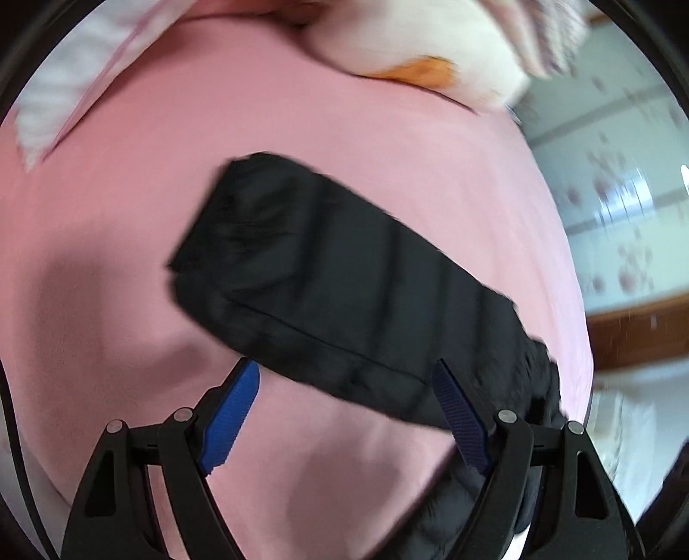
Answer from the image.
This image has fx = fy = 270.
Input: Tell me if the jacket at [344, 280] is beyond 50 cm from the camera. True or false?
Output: false
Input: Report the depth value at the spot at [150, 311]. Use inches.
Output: Estimated at 5.9 in.
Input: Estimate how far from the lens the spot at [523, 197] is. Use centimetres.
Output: Roughly 62.6 cm.
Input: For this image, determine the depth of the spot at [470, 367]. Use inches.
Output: 10.6 in.
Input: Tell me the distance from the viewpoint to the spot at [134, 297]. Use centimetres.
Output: The spot at [134, 297] sits about 14.4 cm away.
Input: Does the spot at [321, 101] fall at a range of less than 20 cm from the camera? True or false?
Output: false
